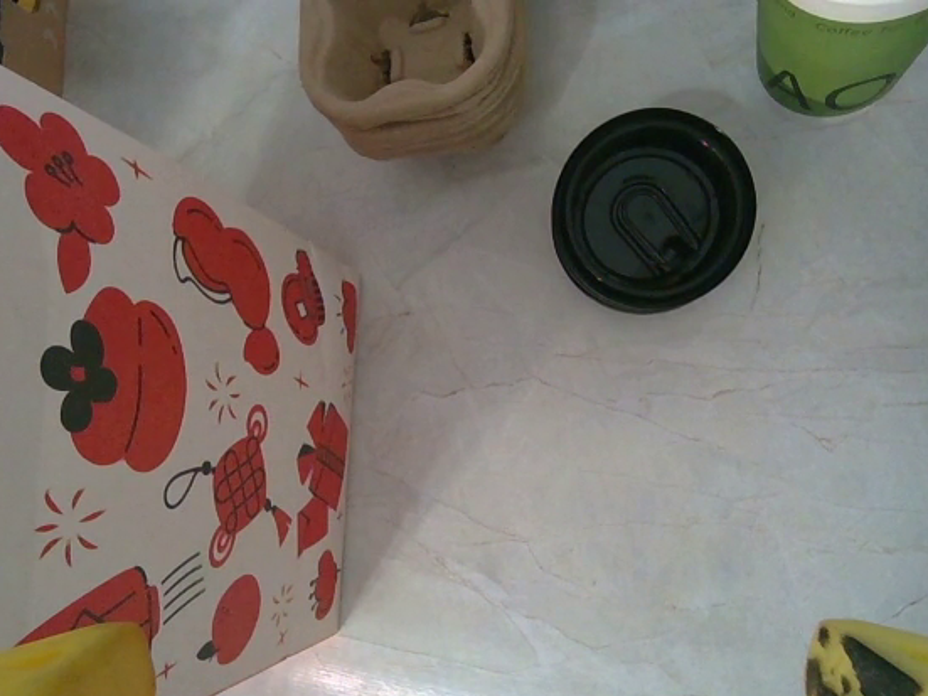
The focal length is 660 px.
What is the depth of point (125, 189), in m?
0.213
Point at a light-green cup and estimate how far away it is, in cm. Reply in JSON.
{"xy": [832, 54], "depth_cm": 25.7}
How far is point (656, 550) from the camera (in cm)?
32.6
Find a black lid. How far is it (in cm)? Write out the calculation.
Position in the image: (656, 192)
Edge pixels: (578, 285), (725, 137)
Apparent size = √((725 − 578)² + (285 − 137)²) = 209 px
True size ≈ 9.1 cm
Depth = focal length × true size / apparent size = 660 × 9.1 / 209 = 28.7 cm
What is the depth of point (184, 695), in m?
0.245
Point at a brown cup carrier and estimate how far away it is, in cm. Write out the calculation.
Position in the image: (401, 49)
Edge pixels: (302, 79), (522, 79)
Apparent size = 522 − 302 = 220 px
True size ≈ 10.6 cm
Depth = focal length × true size / apparent size = 660 × 10.6 / 220 = 31.8 cm
